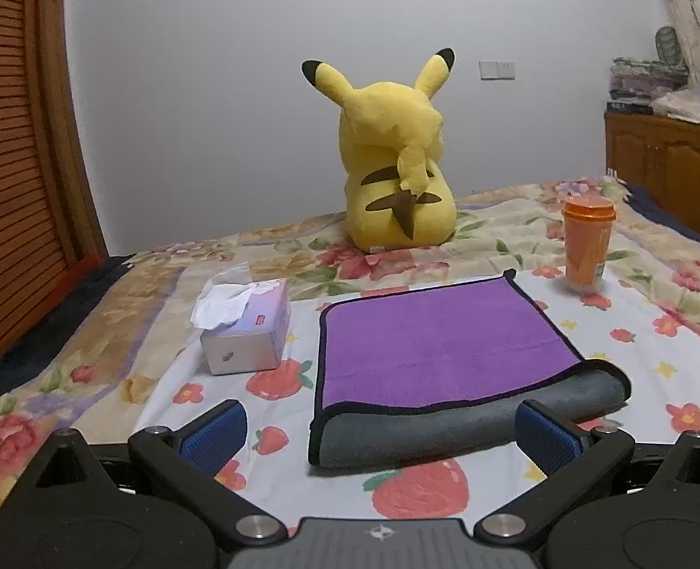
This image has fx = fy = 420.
In this photo, does the yellow plush toy lie less than 0.5 m from the point the shot was taken from? No.
Where in the image can you see a folded towel? [436, 345]
Check whether the camera can see a tissue box. Yes.
Give a pixel on a flowered bedspread, and its distance along the optical axis in m. [688, 385], 0.33 m
What's the distance to point [152, 281] from the camera position? No need to be exact. I'd say 0.85 m.
